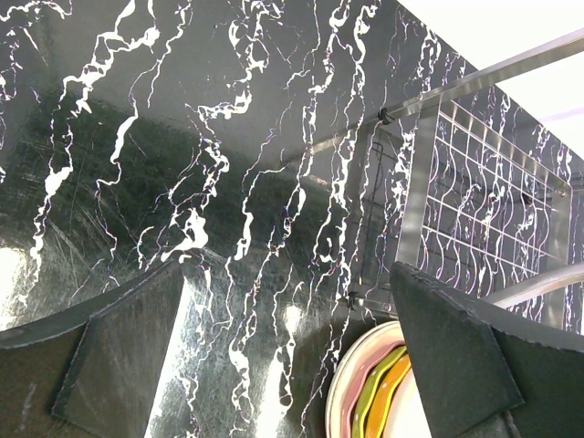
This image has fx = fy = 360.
### What's the z-distance of the surface at (386, 422) from the camera? I need it in cm.
34.9 centimeters.

### Less than 100 centimeters between the lens and the surface at (371, 111)? (yes/no)
Yes.

### From this vantage point, how far off is the surface at (441, 44)? I need it in cm.
56.8 centimeters.

### the marbled black table seen at (182, 138) vs the surface at (57, 245), which is further away
The marbled black table seen at (182, 138).

### How far off is the surface at (422, 36) from the marbled black table seen at (182, 138)? I need it in cm.
41.9 centimeters.

### If you measured from the camera, would the surface at (35, 326) or the surface at (422, 36) be closer?
The surface at (35, 326).

### How far away from the viewer does the surface at (360, 167) sit? I need it in cm.
46.7 centimeters.

### Tell me the distance between the surface at (441, 44) and the surface at (360, 167). I need it in cm.
28.1 centimeters.

